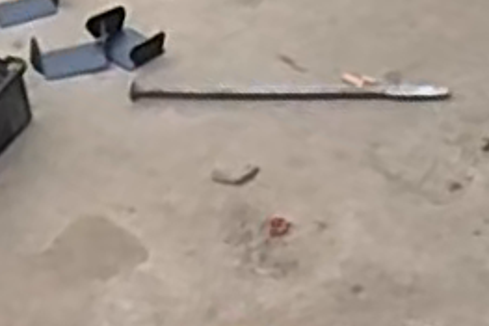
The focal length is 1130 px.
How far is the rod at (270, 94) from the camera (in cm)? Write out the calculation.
Edge pixels: (128, 92), (451, 92)
True span ≈ 35.3 cm
Span in pixels = 451 - 128 = 323 px
Depth = focal length × true span / span in pixels = 1130 × 35.3 / 323 = 123.5 cm
